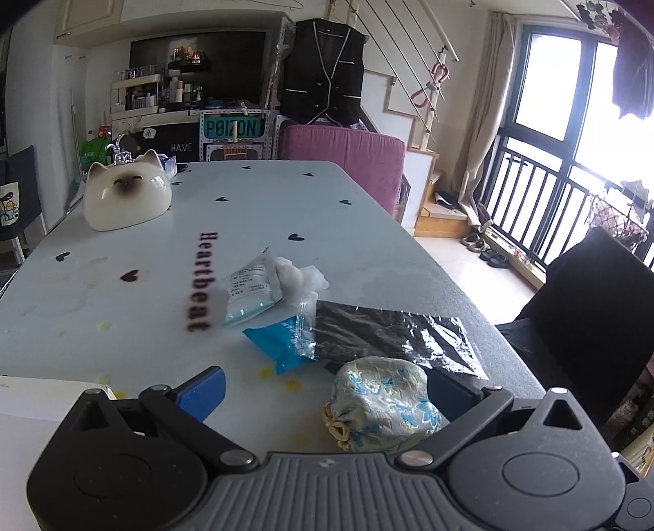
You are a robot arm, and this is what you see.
Which is at less depth: the blue-flowered fabric pouch at pixel (382, 404) or the black chair at pixel (588, 310)?
A: the black chair B: the blue-flowered fabric pouch
B
Determine whether the pale table at pixel (122, 253) or the white-and-blue packet at pixel (251, 292) is closer to the camera.
A: the pale table B: the white-and-blue packet
B
Could you check which is nearer to the camera, the pink chair at pixel (343, 155) or the blue packet at pixel (278, 343)?
A: the pink chair B: the blue packet
B
please estimate depth for the spot at (384, 117)
A: 17.9 cm B: 165.0 cm C: 78.7 cm D: 37.6 cm
B
The white cat-shaped ceramic at pixel (126, 195) is how far from the camera?
A: 40.3 cm B: 81.4 cm C: 20.0 cm D: 164.3 cm
A
What depth would a depth sensor at the camera report for the spot at (176, 359)?
A: 6.7 cm B: 12.9 cm C: 25.1 cm
C
Checking: how far is the spot at (258, 72) from my camera right now?
A: 248.7 cm B: 161.8 cm
B
